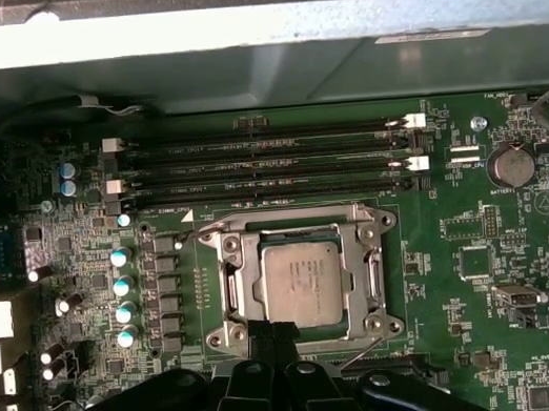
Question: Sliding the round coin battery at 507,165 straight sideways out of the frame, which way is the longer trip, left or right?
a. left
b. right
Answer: a. left

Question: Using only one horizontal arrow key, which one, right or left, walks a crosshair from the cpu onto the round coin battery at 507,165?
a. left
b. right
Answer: b. right

